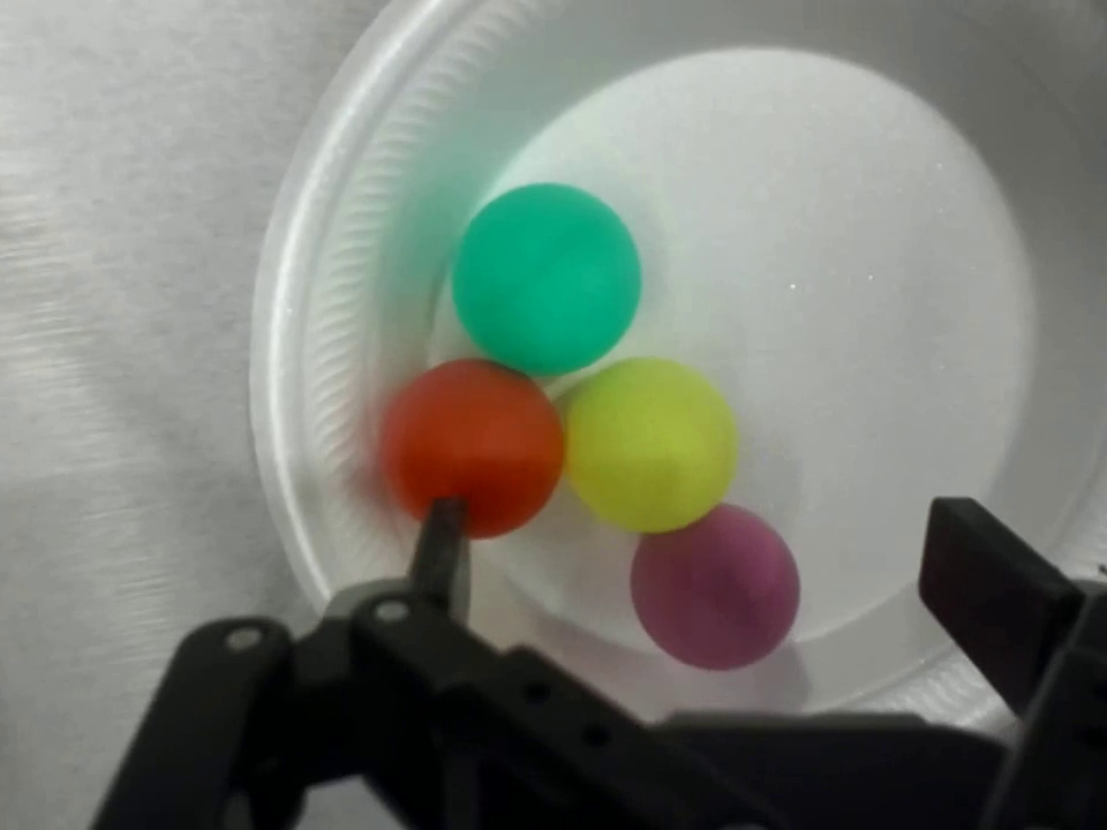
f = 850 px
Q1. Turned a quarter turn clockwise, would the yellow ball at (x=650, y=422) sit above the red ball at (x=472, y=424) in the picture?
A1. No

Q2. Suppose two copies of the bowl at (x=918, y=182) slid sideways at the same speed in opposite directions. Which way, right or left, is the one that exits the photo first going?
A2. Right

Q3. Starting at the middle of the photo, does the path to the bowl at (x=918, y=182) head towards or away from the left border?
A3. Away from

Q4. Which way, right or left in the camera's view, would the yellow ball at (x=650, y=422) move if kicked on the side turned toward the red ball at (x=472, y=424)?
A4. Right

